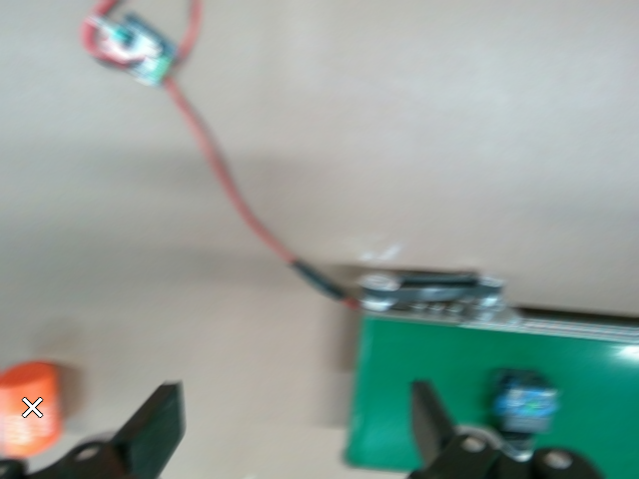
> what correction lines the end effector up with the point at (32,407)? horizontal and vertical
Left: 11 inches and down: 5 inches
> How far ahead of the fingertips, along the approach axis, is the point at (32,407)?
8 inches
